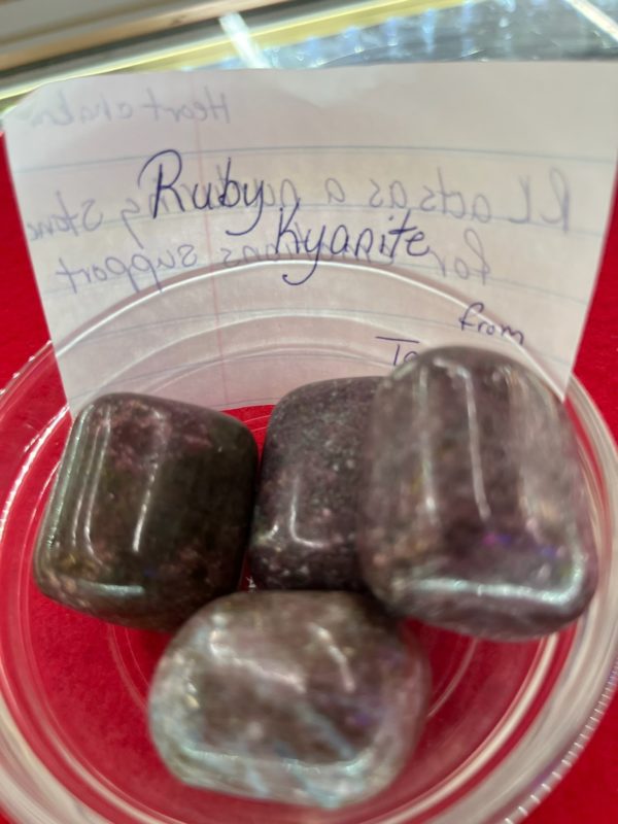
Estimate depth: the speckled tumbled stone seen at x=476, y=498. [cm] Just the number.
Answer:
11.5
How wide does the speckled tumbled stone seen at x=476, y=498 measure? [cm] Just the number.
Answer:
2.2
